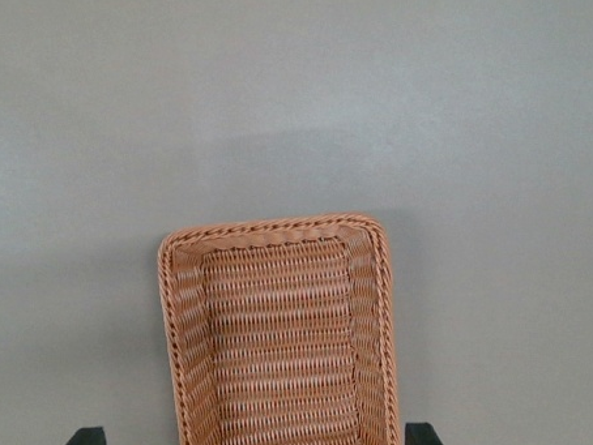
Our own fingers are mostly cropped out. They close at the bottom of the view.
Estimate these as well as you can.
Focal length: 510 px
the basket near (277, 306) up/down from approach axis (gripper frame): 0.056 m down
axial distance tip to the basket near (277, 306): 0.426 m
